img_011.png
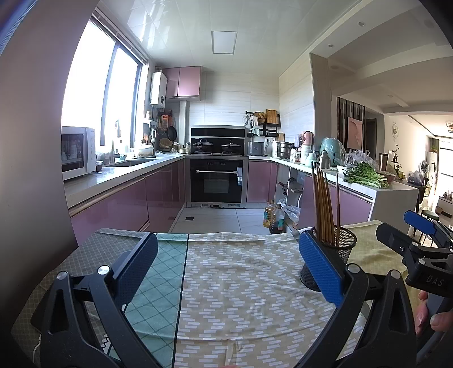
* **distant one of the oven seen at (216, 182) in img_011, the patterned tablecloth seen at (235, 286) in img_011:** The oven.
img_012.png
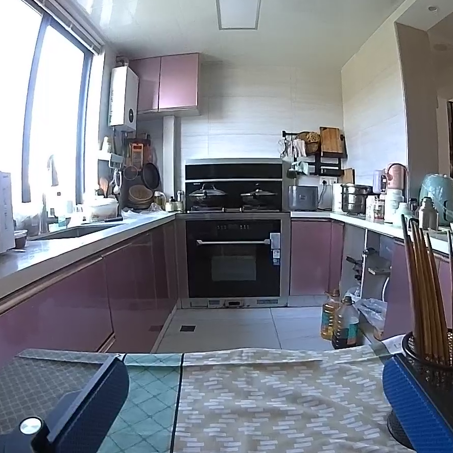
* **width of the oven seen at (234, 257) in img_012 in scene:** 0.9 metres.
